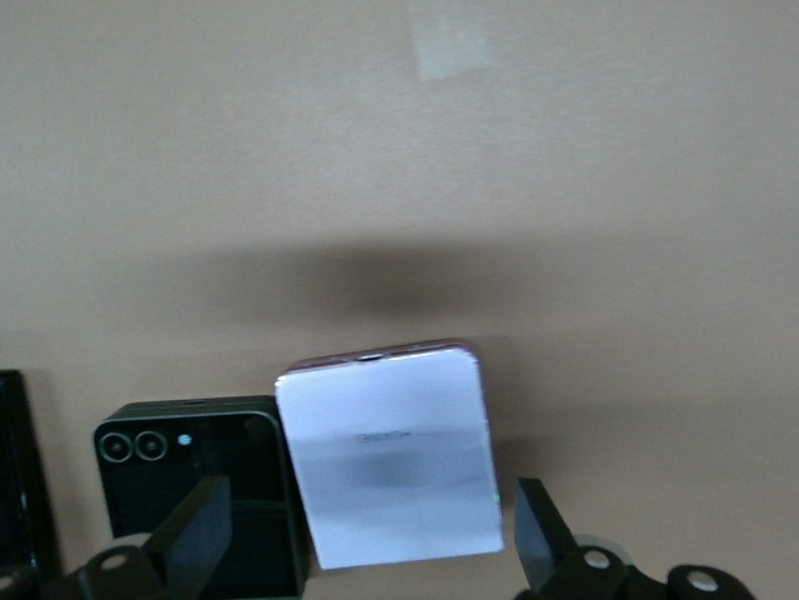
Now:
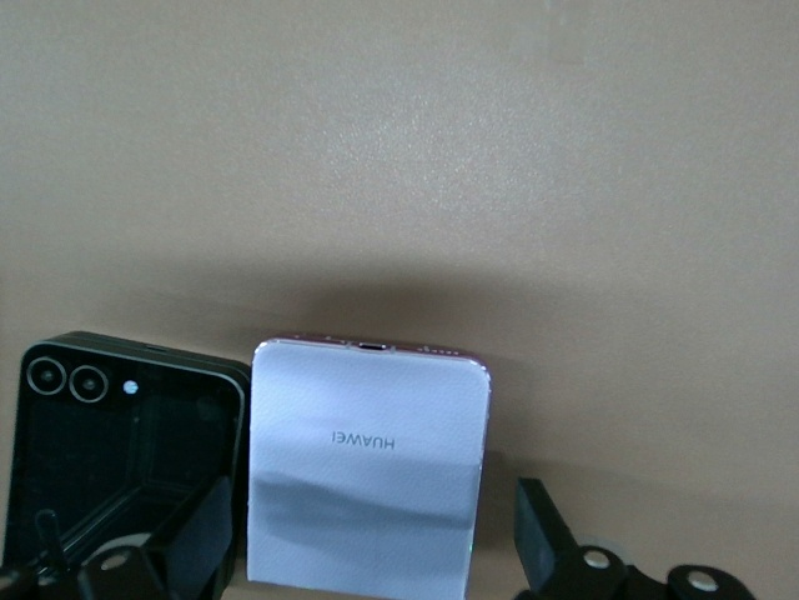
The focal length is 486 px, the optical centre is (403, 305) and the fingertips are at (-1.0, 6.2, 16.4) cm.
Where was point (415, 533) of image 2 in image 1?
[446, 500]
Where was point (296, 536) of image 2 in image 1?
[351, 525]
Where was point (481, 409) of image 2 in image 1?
[474, 387]
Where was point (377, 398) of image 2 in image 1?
[385, 399]
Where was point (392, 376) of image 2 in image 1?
[392, 379]
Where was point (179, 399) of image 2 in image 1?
[226, 439]
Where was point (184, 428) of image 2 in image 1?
[236, 461]
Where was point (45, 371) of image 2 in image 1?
[114, 444]
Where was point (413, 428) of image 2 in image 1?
[422, 417]
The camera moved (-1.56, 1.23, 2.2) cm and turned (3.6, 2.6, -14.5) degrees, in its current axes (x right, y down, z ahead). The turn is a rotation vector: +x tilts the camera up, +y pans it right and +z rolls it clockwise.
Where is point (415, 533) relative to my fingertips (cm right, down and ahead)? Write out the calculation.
Same point in image 1: (446, 500)
Lens distortion: small
Corrected for the turn = (446, 500) rotated by (-3.6, -2.6, 14.5) degrees = (370, 538)
Disparity in x = 370 - 415 = -45 px
Pixels from centre = 370 - 403 = -33 px
Depth = (focal length × move right - pixels from centre × move ahead) / disparity = (486 × (-1.56) - (-33) × 2.2) / (-45) = (-758.16 - (-72.6)) / (-45) = -685.56 / (-45) = 15.2 cm
Right of the camera = (x - centre x) × depth / focal length = (415 - 403) × 15.2 / 486 = 0.4 cm
Down from the camera = (y - centre y) × depth / focal length = (533 - 305) × 15.2 / 486 = 7.1 cm
From the fingertips = (right, down, depth) - fingertips = (0.4, 7.1, 15.2) - (-1.0, 6.2, 16.4) = (1.4, 0.9, -1.2) cm
Would closing now pinch that exact spot? yes
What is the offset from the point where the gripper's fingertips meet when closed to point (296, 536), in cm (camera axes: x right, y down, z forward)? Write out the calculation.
Same point in image 1: (351, 525)
Lens distortion: small
Corrected for the turn = (351, 525) rotated by (-3.6, -2.6, 14.5) degrees = (267, 541)
Disparity in x = 267 - 296 = -29 px
Pixels from centre = 267 - 403 = -136 px
Depth = (focal length × move right - pixels from centre × move ahead) / disparity = (486 × (-1.56) - (-136) × 2.2) / (-29) = (-758.16 - (-299.2)) / (-29) = -458.96 / (-29) = 15.8 cm
Right of the camera = (x - centre x) × depth / focal length = (296 - 403) × 15.8 / 486 = -3.5 cm
Down from the camera = (y - centre y) × depth / focal length = (536 - 305) × 15.8 / 486 = 7.5 cm
From the fingertips = (right, down, depth) - fingertips = (-3.5, 7.5, 15.8) - (-1.0, 6.2, 16.4) = (-2.5, 1.3, -0.6) cm
Would closing now pinch that exact spot? maybe
